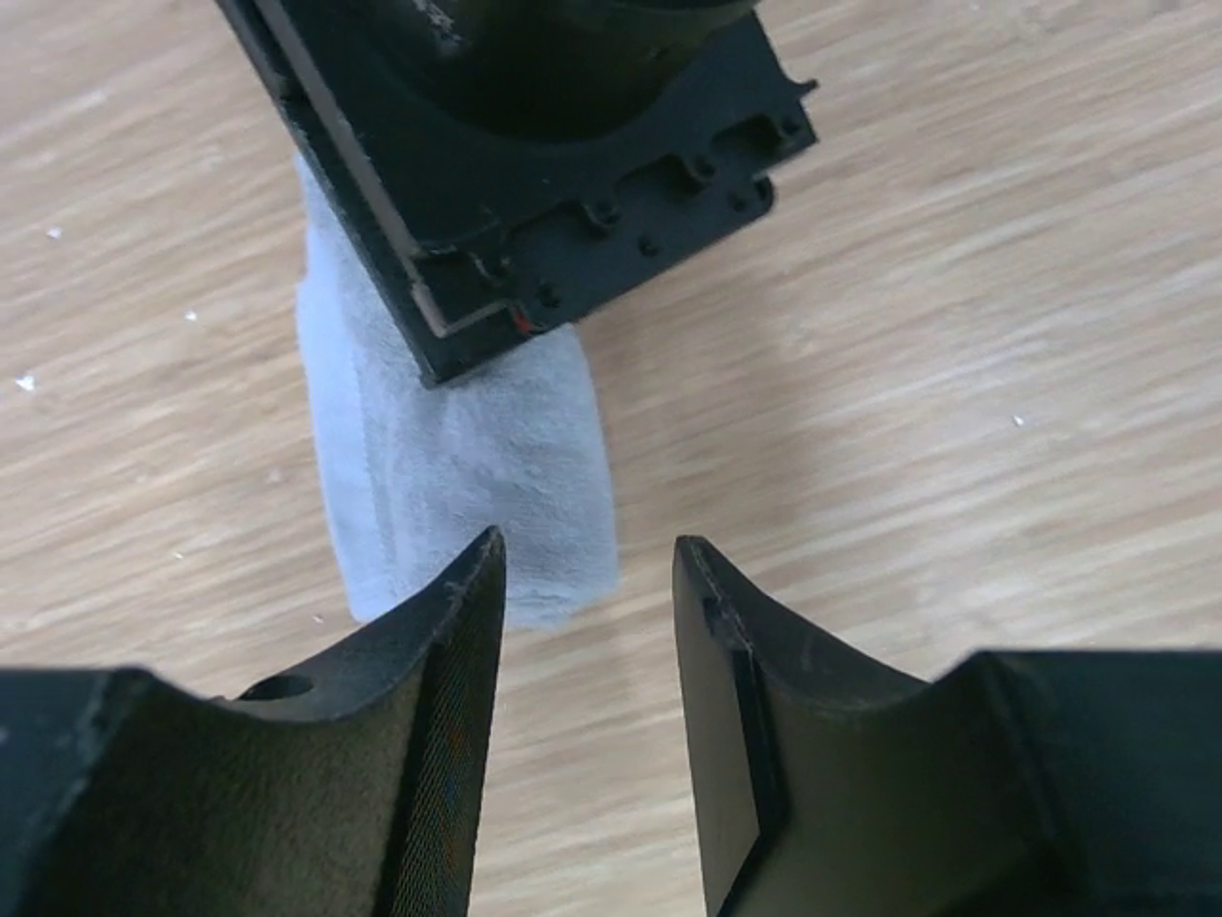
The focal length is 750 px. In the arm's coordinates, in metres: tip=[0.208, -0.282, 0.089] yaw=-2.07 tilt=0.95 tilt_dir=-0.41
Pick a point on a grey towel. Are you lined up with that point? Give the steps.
Grey towel: pixel (480, 459)
Spot straight below the gripper: (633, 540)
Error right in the image ≈ -0.036 m
Error up in the image ≈ 0.022 m
Image right, in the arm's axes = (cos(yaw), sin(yaw)) = (cos(-2.07), sin(-2.07)) = (-0.479, -0.878)
Image up, in the arm's axes = (-sin(yaw), cos(yaw)) = (0.878, -0.479)
Move = error right × image right + error up × image up = -0.036 × (-0.479, -0.878) + 0.022 × (0.878, -0.479) = (0.037, 0.021) m
New position = tip + move = (0.208, -0.282) + (0.037, 0.021) = (0.245, -0.261) m
Length of the move = √(0.037² + 0.021²) = 0.043 m
Lined up (within 0.02 m)? 0.043 ≥ 0.02, so no
